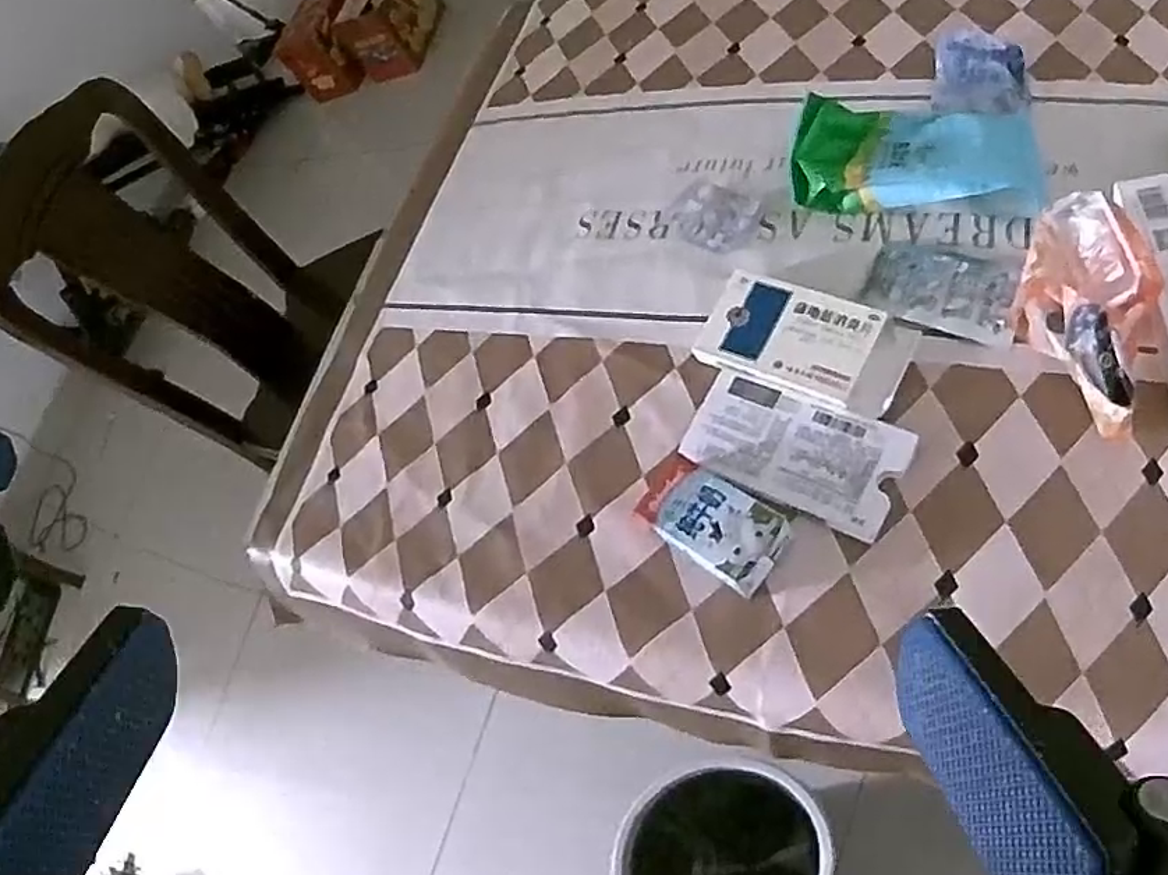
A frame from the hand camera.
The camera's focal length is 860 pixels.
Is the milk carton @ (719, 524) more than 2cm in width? Yep.
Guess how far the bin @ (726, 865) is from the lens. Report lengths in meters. 0.960m.
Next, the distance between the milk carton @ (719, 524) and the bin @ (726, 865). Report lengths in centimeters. 71.7cm.
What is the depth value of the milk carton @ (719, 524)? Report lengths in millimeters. 520mm.
